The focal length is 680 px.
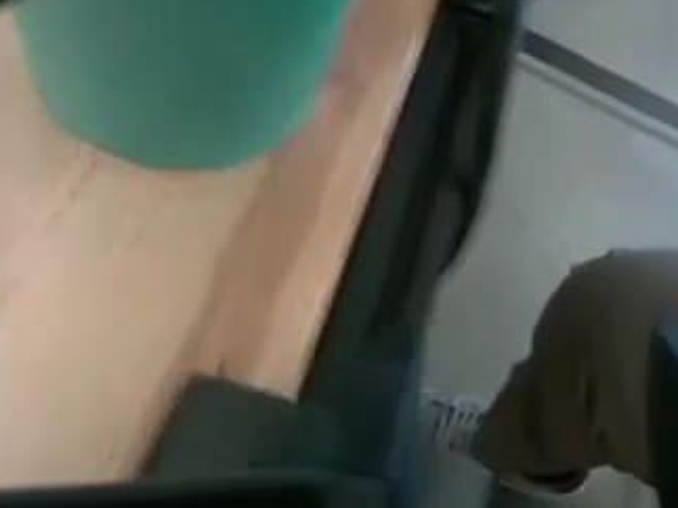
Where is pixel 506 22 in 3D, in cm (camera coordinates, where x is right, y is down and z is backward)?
(4.3, -5.9, -16.7)

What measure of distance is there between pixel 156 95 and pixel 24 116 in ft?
0.119

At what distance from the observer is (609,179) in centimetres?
129.7

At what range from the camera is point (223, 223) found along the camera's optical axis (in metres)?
0.141

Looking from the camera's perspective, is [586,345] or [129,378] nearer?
[129,378]

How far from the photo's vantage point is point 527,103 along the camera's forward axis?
133.1 centimetres

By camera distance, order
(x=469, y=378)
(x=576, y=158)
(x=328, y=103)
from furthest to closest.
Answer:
(x=576, y=158) > (x=469, y=378) > (x=328, y=103)

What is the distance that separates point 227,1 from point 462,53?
3.51 inches

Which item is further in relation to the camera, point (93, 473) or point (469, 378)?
point (469, 378)

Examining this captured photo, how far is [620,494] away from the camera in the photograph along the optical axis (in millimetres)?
983

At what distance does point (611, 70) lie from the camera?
143.4 cm

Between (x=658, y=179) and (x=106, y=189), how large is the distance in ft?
4.568

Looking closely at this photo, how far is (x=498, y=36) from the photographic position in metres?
0.168

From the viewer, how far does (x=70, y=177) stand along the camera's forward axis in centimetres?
13.8

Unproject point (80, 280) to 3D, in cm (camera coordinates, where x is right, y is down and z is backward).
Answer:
(-4.5, 0.5, -13.1)

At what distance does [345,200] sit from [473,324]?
3.211 feet

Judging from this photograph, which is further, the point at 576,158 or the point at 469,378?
the point at 576,158

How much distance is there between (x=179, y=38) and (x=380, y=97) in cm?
6.6

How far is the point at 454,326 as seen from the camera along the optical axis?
3.567 feet

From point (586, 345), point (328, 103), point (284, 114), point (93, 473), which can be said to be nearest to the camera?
point (93, 473)

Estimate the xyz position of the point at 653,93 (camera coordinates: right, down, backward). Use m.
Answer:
(0.707, -0.363, -1.432)

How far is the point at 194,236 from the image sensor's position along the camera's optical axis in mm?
139

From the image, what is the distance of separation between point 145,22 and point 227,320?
5.5 centimetres
